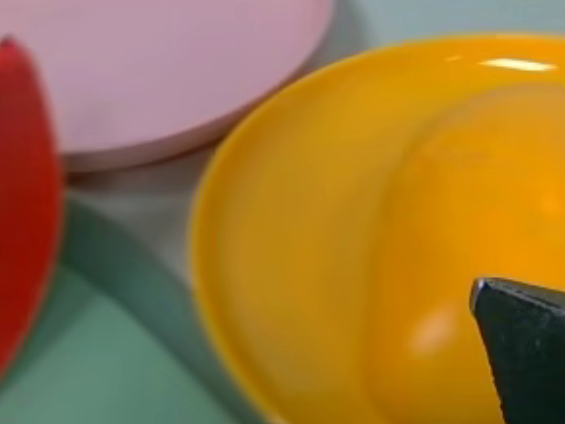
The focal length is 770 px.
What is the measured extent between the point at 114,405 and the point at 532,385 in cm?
14.7

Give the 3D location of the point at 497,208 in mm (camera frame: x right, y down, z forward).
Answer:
(52, -1, 202)

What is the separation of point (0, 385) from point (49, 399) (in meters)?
0.017

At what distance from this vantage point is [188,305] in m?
0.238

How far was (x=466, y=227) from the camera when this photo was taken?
0.654 feet

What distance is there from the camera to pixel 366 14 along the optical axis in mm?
356

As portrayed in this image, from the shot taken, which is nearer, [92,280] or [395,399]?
[395,399]

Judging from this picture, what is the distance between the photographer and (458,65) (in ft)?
0.989

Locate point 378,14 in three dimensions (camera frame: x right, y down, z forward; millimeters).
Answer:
(40, -86, 356)

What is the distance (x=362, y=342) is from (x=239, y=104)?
108 mm

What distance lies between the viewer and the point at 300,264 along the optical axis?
9.52 inches

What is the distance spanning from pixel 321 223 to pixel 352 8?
0.143m

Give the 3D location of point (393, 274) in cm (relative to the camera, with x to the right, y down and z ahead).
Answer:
(2.8, 1.6, 20.3)

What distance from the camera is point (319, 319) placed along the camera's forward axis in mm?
228

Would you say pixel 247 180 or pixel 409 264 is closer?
pixel 409 264

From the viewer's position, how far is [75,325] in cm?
23.4

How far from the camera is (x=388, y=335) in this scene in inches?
7.65

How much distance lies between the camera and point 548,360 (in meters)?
0.091

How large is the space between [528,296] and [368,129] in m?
0.195

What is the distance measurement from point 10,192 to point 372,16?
204 mm
